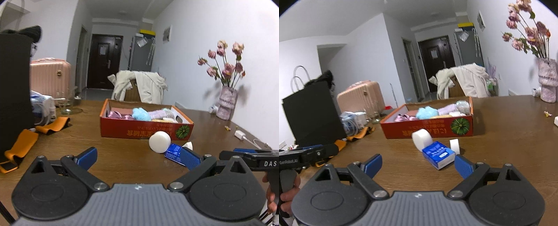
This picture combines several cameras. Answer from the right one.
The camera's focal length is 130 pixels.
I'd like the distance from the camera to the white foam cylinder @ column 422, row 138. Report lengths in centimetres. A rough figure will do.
That's 34 centimetres.
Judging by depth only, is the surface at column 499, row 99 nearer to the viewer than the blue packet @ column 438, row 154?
No.
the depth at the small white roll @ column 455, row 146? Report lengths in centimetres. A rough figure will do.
Its depth is about 31 centimetres.
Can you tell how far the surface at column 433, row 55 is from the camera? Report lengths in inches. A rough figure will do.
169 inches from the camera.
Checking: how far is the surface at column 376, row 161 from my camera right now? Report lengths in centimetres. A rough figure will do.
Its depth is about 12 centimetres.
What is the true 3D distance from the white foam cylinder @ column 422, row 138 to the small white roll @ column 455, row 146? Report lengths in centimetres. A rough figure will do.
Around 9 centimetres.
